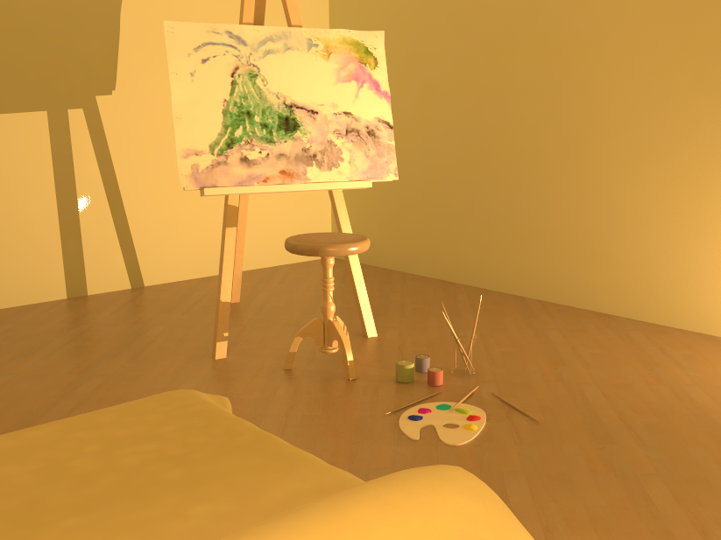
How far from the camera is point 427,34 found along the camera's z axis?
190 inches

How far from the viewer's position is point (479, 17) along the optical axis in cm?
450

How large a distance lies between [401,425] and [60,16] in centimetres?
311

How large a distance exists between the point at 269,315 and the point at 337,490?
9.43ft

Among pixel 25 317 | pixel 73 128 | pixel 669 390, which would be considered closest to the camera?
pixel 669 390

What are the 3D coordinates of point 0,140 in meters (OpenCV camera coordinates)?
(-1.94, -0.70, 4.17)

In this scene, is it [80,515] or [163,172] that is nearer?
[80,515]

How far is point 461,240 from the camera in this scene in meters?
4.83

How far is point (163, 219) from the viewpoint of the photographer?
16.0ft

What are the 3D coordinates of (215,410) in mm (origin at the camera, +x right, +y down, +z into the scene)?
(-305, 296, 1645)

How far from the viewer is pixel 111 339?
12.1 feet

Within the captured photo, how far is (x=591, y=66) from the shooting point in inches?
158

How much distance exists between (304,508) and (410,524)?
15 cm

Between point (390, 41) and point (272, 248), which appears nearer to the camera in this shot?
point (390, 41)

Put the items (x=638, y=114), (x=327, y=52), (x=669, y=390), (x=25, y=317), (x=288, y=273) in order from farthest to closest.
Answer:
(x=288, y=273), (x=25, y=317), (x=638, y=114), (x=327, y=52), (x=669, y=390)

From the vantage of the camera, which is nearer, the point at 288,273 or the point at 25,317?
the point at 25,317

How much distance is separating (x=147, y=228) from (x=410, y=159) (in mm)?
1731

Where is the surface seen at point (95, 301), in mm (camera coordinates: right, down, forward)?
(-1523, 181, 4459)

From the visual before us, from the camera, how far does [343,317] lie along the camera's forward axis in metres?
4.08

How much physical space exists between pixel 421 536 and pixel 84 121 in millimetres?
3931

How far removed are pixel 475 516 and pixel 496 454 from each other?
4.16ft

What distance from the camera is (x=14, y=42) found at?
4.14 metres

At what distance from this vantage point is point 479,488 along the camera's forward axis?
4.16 ft
